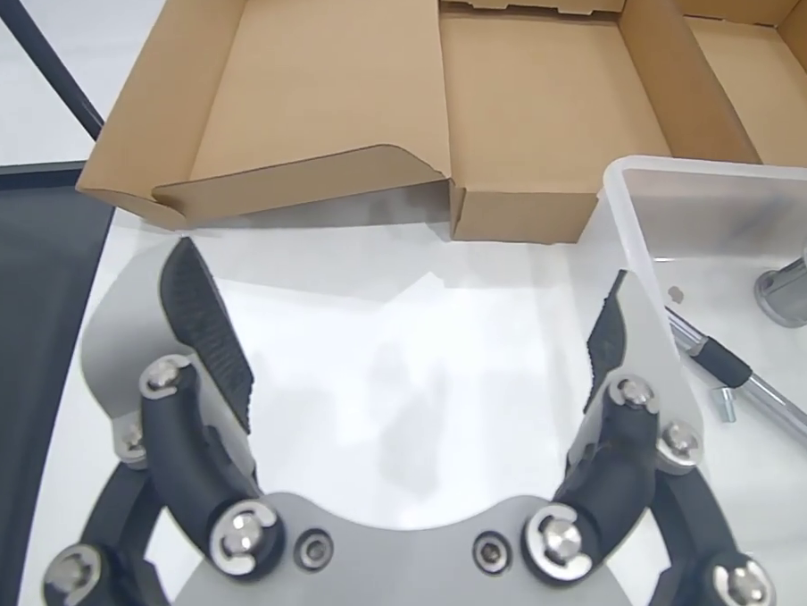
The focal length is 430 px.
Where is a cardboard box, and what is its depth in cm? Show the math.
Position in the image: (287, 76)
Edge pixels: (122, 89), (437, 31)
Apparent size = sqrt((437 - 122)**2 + (89 - 31)**2) = 320 px
True size ~ 25.0 cm
Distance from the camera = focal length * true size / apparent size = 430 * 25.0 / 320 = 33.6 cm
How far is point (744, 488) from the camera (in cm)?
24.8
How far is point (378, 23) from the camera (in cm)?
36.1
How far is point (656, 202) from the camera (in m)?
0.26
